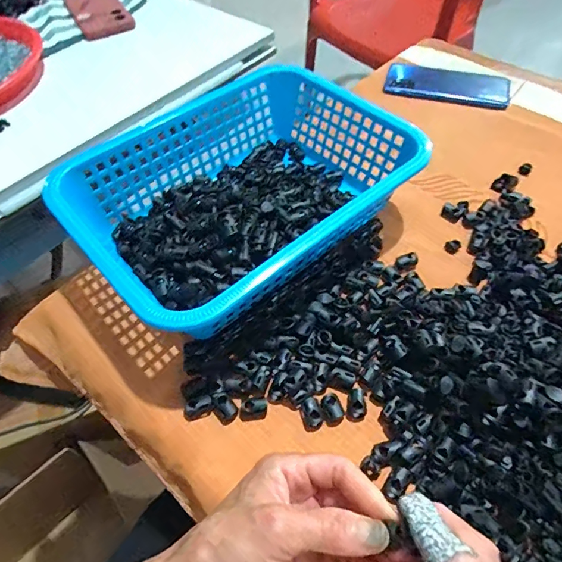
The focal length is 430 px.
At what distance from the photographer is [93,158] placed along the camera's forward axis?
0.396 meters

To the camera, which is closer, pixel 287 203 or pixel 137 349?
pixel 137 349

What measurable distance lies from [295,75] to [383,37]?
3.136 ft

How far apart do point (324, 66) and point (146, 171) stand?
1.022 m

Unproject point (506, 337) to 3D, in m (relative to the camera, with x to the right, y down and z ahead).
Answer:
(0.170, 0.042, 0.327)

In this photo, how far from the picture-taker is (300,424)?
1.073ft

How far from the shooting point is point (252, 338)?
0.358m

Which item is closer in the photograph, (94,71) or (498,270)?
(498,270)

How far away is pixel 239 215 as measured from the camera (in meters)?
0.375

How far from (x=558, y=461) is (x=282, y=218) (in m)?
0.272

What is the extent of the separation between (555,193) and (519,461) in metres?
0.344

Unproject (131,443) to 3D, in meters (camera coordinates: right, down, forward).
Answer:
(-0.118, 0.128, 0.344)

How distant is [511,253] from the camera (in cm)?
39.2

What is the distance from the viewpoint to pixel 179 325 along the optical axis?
0.292 meters

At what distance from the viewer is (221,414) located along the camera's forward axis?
33.0 centimetres

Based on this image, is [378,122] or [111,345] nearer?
[111,345]

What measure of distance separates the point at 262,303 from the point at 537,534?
246mm

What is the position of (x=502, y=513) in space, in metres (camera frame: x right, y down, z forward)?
(0.142, 0.149, 0.278)

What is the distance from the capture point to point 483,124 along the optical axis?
1.748 ft

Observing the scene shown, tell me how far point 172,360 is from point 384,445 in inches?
7.02

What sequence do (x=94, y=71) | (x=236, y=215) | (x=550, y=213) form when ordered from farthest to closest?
(x=94, y=71) → (x=550, y=213) → (x=236, y=215)

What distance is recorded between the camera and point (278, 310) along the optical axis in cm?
37.0

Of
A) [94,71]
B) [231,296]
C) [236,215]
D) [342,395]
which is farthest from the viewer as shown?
[94,71]
